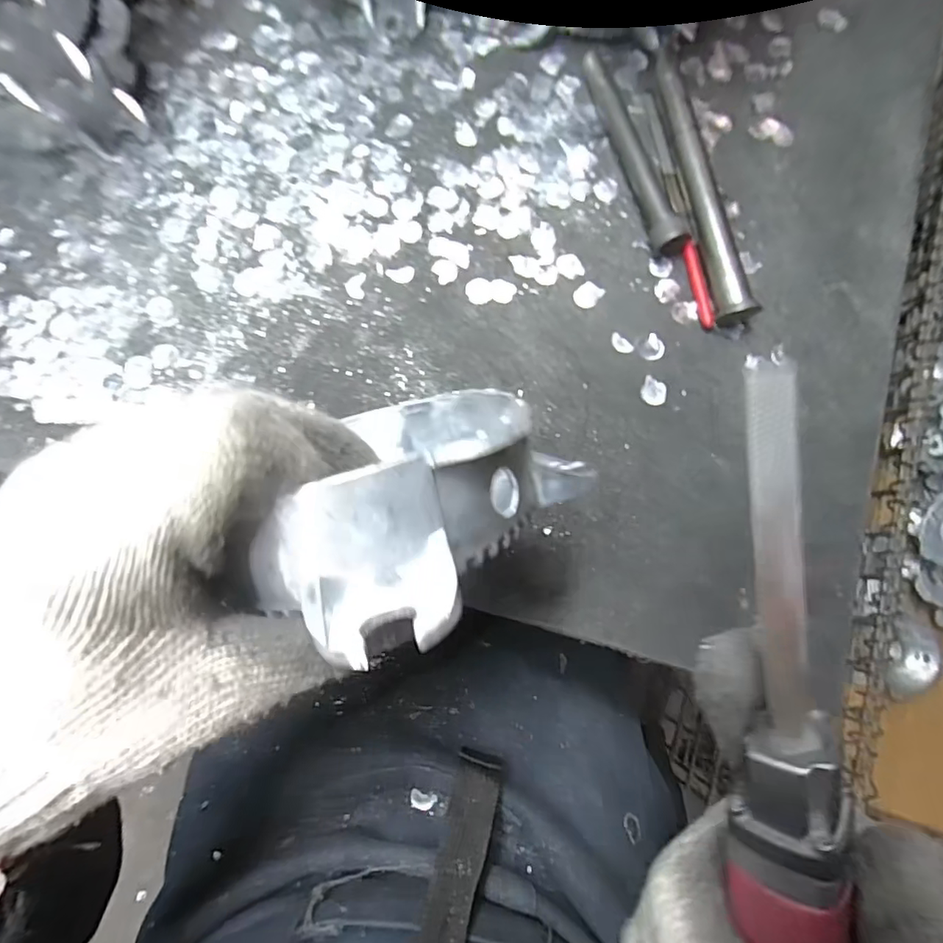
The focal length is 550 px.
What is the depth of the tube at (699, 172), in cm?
34.7
